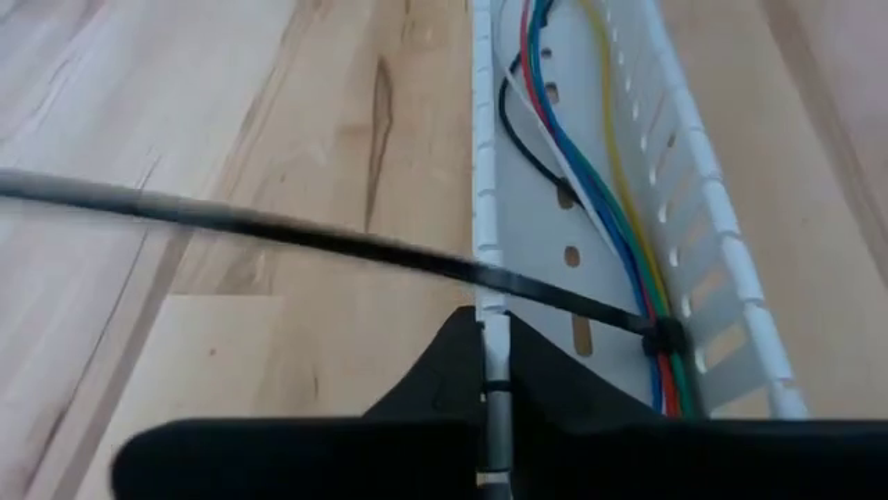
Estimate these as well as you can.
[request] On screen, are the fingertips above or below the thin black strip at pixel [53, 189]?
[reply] below
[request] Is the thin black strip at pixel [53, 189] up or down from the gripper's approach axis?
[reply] up
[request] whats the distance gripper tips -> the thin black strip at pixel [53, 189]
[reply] roughly 17.5 cm
